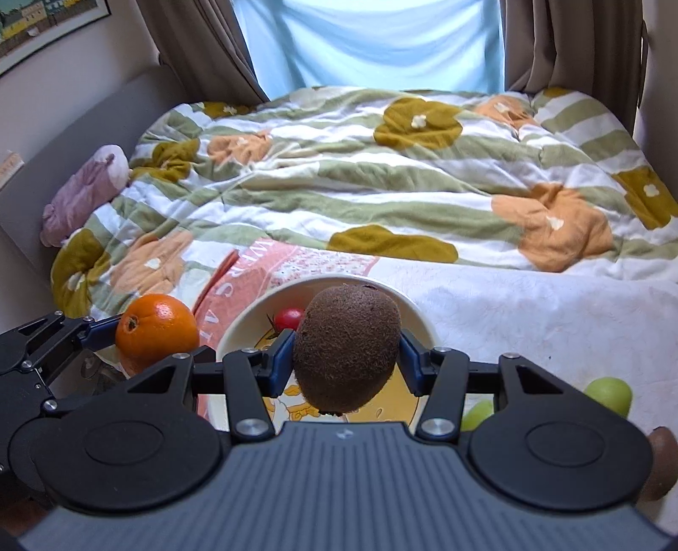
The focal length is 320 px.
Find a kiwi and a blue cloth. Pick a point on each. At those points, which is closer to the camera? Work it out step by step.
Kiwi: pixel (347, 339), depth: about 11.8 cm
Blue cloth: pixel (394, 45), depth: about 112.1 cm
Depths: 11.8 < 112.1
Closer: kiwi
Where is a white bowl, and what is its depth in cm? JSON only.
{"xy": [250, 326], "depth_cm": 28.9}
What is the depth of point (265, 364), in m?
0.102
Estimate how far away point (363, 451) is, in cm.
4.8
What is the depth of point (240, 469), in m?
0.042
